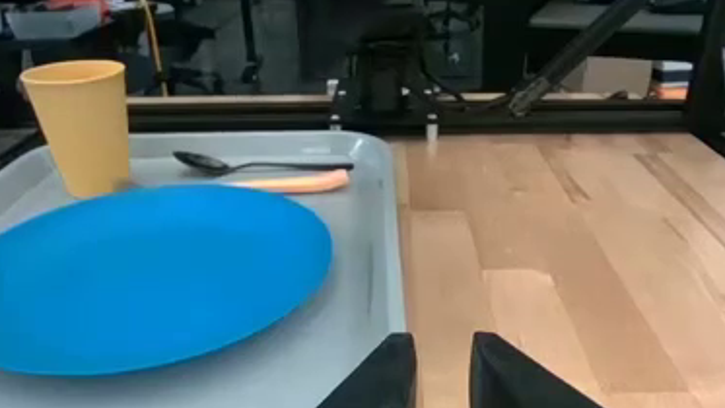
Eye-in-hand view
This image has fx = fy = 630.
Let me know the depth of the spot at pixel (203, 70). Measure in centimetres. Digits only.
342.3

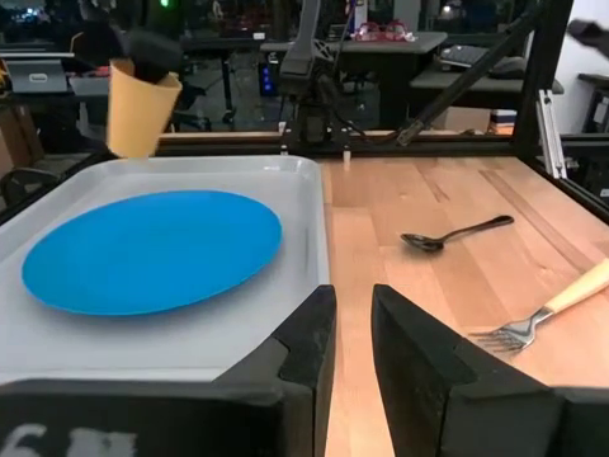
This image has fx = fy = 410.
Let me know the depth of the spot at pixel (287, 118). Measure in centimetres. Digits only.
73.4

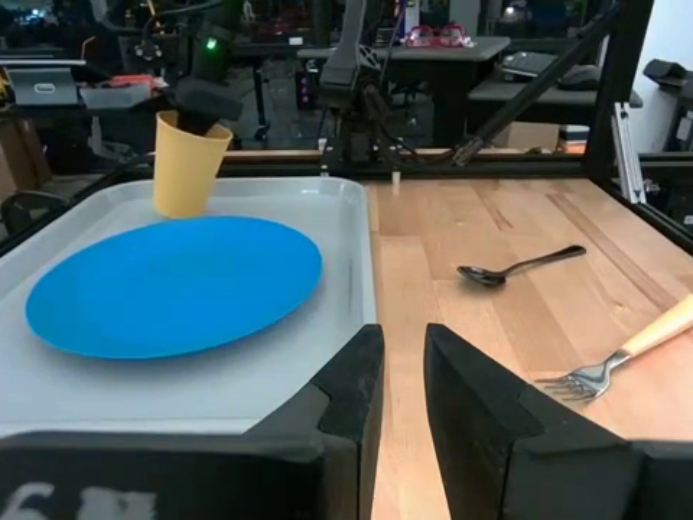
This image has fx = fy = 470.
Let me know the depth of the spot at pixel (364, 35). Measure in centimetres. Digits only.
64.6

